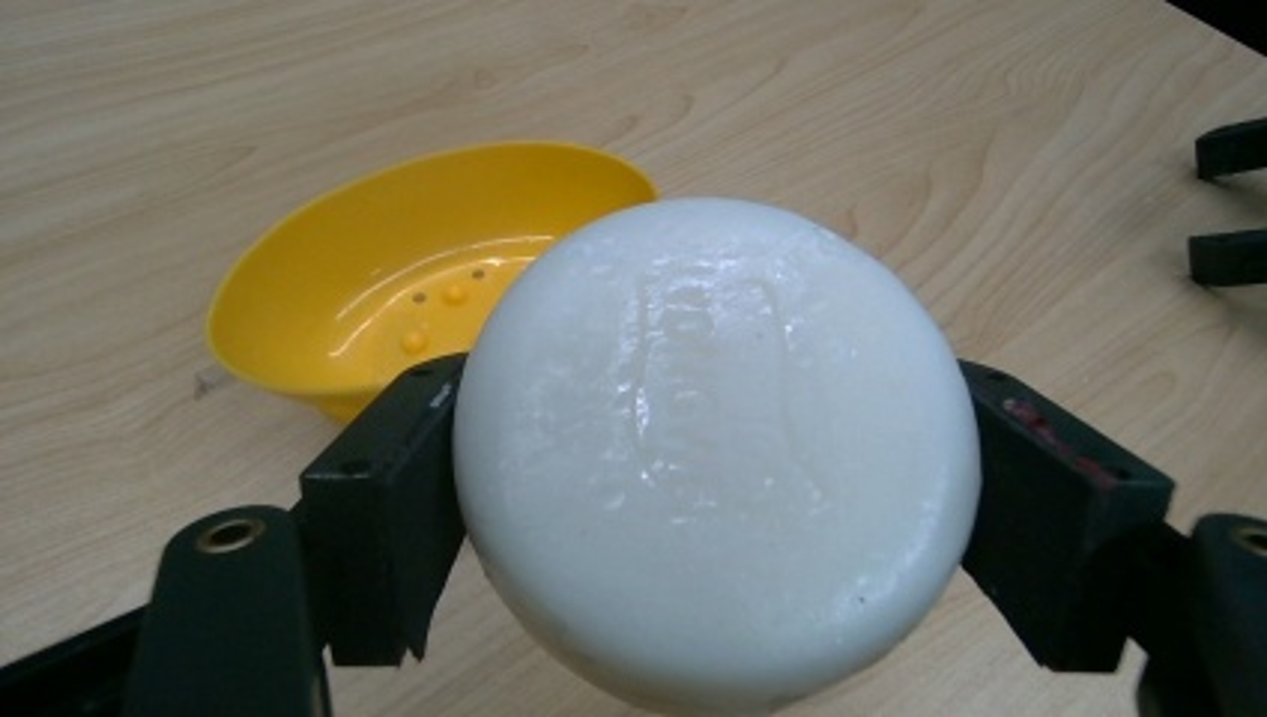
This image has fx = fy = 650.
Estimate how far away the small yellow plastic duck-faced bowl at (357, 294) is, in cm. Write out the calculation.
Physical size ≈ 12.0 cm
Edge pixels: (231, 370), (596, 153)
Size in pixels = √((596 - 231)² + (370 - 153)²) = 425 px
Depth = focal length × physical size / size in pixels = 650 × 12.0 / 425 = 18.4 cm
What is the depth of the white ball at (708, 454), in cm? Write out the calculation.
Physical size ≈ 6.1 cm
Edge pixels: (484, 567), (941, 338)
Size in pixels = √((941 - 484)² + (567 - 338)²) = 511 px
Depth = focal length × physical size / size in pixels = 650 × 6.1 / 511 = 7.8 cm
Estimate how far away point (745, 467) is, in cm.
7.0
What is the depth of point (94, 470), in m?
0.191
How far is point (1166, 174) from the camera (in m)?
0.323
